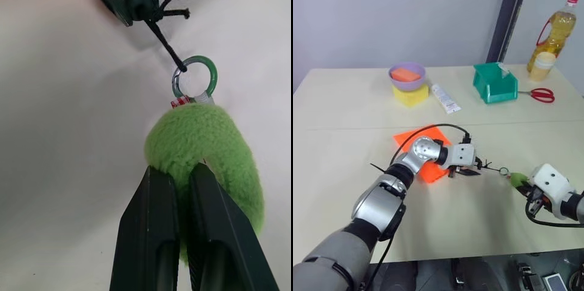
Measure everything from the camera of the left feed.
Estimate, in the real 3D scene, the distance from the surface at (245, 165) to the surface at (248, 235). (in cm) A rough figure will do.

around 4 centimetres

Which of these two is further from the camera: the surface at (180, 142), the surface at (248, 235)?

the surface at (180, 142)

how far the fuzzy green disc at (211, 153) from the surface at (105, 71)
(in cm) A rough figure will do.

around 9 centimetres

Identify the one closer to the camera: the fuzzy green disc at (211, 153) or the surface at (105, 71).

the fuzzy green disc at (211, 153)

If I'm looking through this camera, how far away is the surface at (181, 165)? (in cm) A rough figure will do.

around 8 centimetres

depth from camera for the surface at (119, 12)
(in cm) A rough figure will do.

around 15 centimetres

